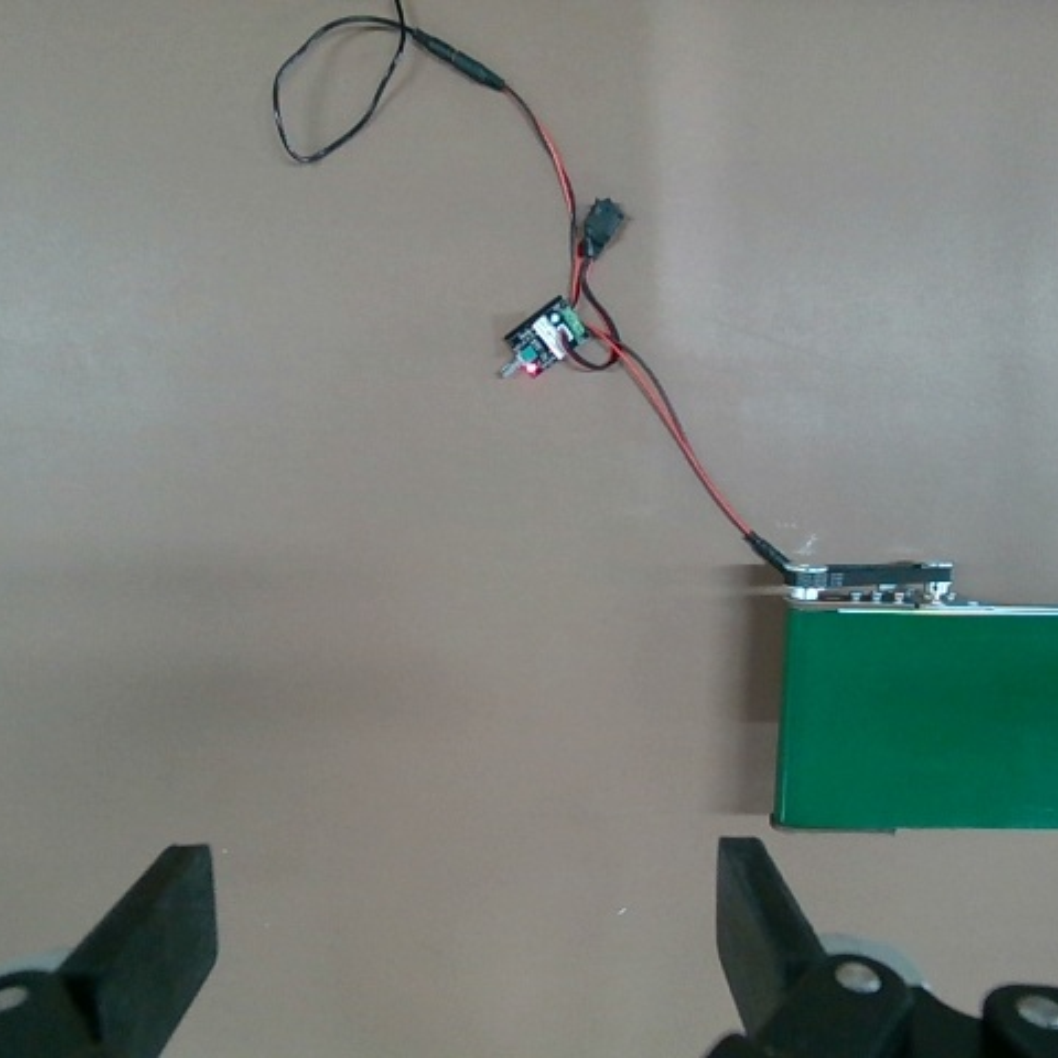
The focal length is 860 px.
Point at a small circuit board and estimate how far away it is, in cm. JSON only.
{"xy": [554, 329], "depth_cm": 58.5}
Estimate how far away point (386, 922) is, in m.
0.65
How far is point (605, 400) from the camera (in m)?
0.60
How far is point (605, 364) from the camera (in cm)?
59.9
